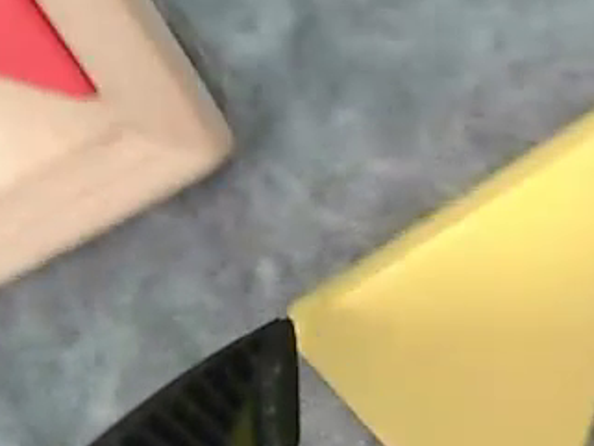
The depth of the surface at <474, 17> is 11 centimeters.
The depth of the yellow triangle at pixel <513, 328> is 12 centimeters.
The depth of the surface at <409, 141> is 12 centimeters.
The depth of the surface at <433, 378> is 13 centimeters.
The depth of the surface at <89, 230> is 12 centimeters.
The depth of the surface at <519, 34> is 11 centimeters.
